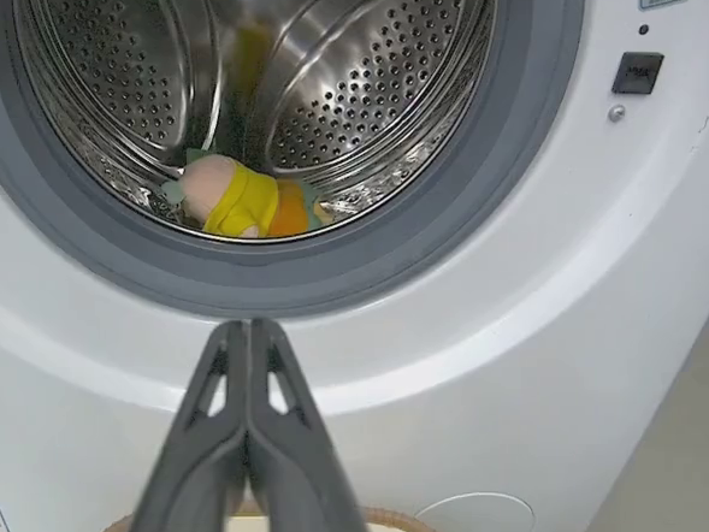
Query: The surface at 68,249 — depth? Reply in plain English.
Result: It's about 358 mm away.
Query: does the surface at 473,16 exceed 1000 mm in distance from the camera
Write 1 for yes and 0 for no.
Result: 0
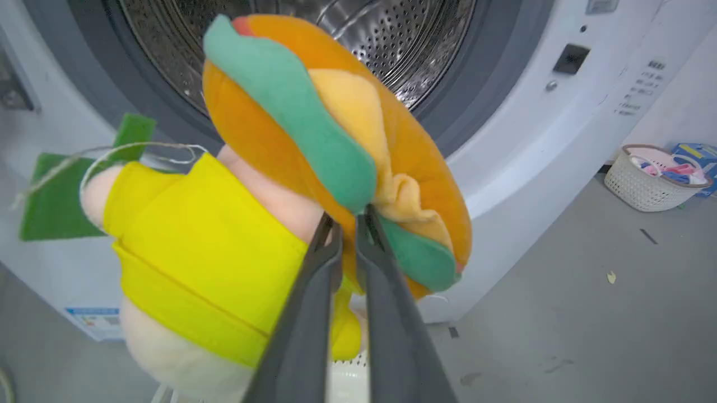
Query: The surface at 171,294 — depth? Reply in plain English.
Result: It's about 94 mm away.
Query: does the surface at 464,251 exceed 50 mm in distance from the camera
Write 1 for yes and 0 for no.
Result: 1
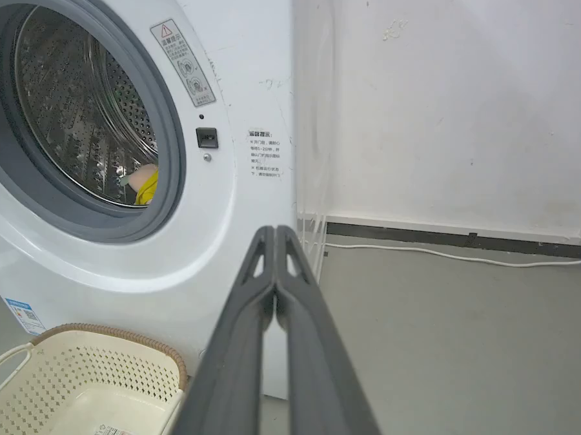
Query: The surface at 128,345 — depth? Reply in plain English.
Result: It's about 517 mm away.
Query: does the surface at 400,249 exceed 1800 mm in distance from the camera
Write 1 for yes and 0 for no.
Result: 0
